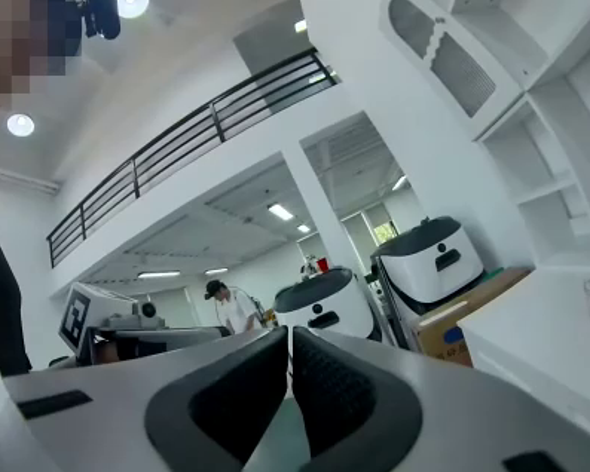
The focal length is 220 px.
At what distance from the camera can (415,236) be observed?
1223 millimetres

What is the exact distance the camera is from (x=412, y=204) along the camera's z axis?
5.320m

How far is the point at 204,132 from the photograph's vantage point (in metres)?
2.729

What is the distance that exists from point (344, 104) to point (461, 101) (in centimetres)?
182.7

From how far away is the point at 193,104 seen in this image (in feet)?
9.437

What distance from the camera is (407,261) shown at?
121.2cm

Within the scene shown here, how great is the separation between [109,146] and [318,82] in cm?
367.1

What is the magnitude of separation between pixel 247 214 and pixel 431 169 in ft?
10.192

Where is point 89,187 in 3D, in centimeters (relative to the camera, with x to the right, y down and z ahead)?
(-372.8, -82.5, 317.7)

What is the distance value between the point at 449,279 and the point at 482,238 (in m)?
0.419

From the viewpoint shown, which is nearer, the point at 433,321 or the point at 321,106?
the point at 433,321

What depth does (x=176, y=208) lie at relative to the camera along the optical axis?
2.554 m

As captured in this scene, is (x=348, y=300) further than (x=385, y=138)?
No

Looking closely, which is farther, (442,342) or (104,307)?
(442,342)

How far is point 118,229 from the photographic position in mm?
2777

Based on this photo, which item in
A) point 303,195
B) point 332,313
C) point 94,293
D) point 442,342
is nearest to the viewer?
point 94,293

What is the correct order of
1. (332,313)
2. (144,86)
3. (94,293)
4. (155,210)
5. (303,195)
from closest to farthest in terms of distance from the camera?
(94,293) → (332,313) → (303,195) → (155,210) → (144,86)

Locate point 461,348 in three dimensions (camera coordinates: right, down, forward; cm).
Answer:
(72.1, 49.8, 80.1)

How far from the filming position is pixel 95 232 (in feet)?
9.440

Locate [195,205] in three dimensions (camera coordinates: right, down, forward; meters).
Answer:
(-1.264, -0.378, 2.693)

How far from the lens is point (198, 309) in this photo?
235.38 inches

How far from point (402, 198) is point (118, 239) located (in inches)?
235.66

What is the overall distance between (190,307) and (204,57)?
6.008 metres
